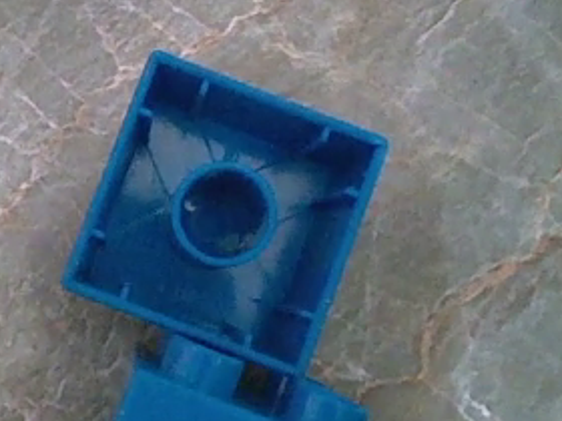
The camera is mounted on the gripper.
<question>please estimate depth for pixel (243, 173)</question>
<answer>9.9 centimeters</answer>
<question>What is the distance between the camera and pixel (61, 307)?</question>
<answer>11.5 centimeters</answer>
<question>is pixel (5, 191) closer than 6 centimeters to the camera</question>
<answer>no</answer>
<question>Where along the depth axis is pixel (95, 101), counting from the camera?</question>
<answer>11.8 centimeters</answer>
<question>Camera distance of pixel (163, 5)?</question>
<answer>12.1 centimeters</answer>
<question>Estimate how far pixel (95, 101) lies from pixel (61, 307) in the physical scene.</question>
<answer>3.2 centimeters</answer>
